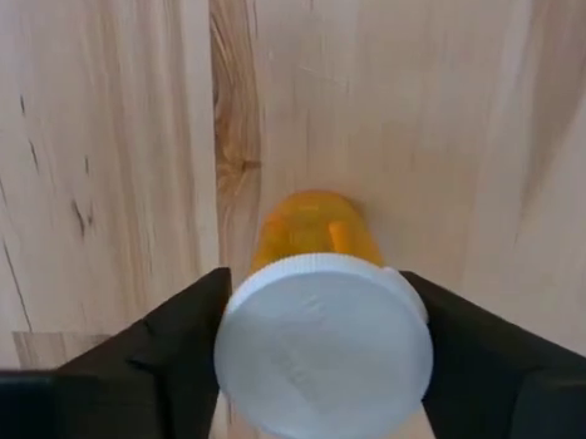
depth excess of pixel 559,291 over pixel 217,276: 5.3 centimetres
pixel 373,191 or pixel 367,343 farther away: pixel 373,191
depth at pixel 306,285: 8.0 centimetres
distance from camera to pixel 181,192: 14.2 centimetres
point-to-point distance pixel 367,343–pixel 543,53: 10.6 centimetres
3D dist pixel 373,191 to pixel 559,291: 8.0 centimetres
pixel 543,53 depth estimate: 12.5 centimetres
